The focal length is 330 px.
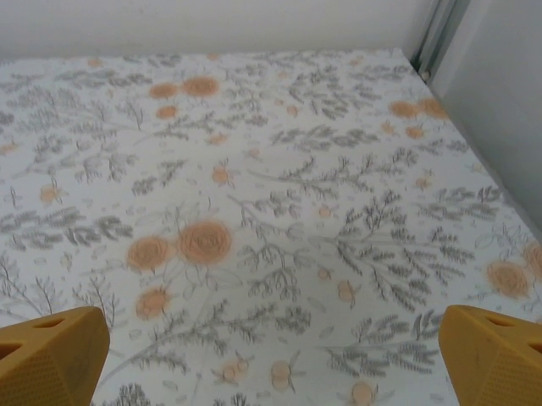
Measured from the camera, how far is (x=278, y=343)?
205mm

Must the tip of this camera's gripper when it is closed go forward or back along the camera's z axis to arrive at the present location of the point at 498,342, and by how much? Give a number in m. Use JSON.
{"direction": "back", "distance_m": 0.022}

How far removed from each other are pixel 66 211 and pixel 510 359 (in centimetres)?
28.5

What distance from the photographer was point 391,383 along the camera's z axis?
19.4 cm

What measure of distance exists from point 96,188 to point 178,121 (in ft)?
0.339

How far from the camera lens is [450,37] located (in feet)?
1.389

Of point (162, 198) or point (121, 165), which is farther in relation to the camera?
point (121, 165)

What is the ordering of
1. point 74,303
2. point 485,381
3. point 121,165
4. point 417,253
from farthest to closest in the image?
point 121,165, point 417,253, point 74,303, point 485,381

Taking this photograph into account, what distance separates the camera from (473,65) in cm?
45.6

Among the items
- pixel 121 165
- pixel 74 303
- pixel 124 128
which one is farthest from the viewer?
pixel 124 128

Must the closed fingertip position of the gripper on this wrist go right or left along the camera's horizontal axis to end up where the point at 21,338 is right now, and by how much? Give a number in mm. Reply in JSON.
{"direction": "left", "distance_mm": 55}

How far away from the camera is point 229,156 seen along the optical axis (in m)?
0.305

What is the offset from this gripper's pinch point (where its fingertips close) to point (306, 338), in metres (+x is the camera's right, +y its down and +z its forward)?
(0.021, 0.051, 0.114)

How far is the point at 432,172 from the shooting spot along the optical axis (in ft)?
0.993

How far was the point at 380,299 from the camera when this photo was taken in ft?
0.739

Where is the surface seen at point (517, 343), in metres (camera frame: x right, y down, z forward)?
(0.051, 0.029, 0.069)

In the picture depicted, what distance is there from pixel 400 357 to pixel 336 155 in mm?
177

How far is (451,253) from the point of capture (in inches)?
9.87

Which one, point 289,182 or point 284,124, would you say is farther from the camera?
point 284,124

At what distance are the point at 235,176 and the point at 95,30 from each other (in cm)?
31.9

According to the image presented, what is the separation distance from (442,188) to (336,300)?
14.9cm

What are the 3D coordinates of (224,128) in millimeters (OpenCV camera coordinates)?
(-46, -73, 328)

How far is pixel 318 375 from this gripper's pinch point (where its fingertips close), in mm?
125

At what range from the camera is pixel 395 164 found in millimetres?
307

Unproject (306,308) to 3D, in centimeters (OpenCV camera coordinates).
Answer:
(2.3, 7.0, 22.0)

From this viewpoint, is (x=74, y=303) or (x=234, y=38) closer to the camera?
(x=74, y=303)
